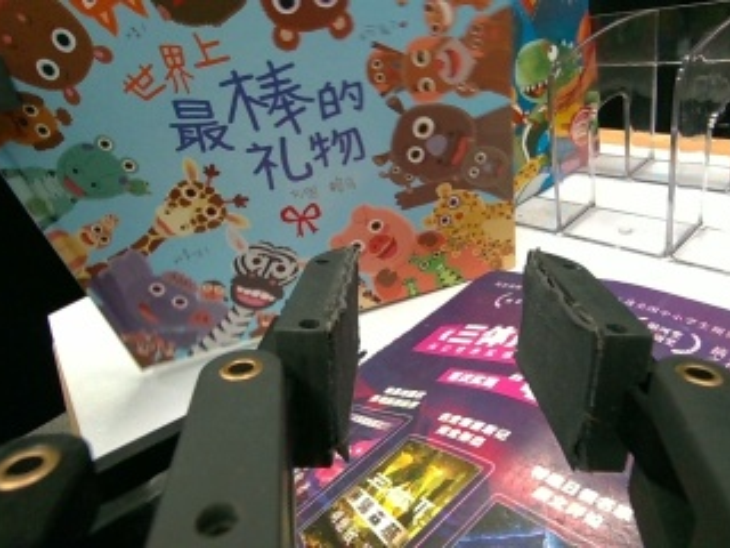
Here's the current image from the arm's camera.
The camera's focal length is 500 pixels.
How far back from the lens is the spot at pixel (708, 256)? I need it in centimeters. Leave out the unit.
29.0
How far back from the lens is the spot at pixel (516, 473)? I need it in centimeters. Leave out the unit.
16.2
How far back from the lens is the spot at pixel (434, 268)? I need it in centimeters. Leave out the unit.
33.0
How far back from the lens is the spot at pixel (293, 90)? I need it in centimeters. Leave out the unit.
26.0
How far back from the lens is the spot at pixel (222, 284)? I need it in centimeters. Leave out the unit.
31.4
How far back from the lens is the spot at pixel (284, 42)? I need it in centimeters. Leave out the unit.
24.8
